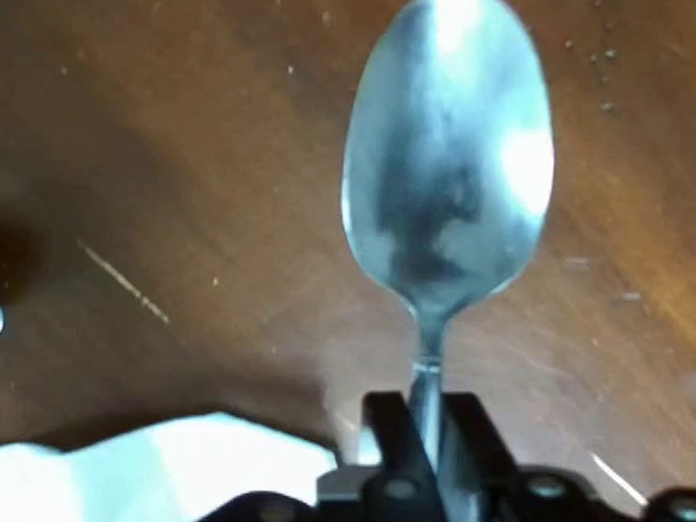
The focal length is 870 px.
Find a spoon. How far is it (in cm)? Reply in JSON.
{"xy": [449, 134], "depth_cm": 14.6}
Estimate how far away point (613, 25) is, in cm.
20.2
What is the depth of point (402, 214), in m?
0.153
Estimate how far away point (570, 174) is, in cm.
22.6
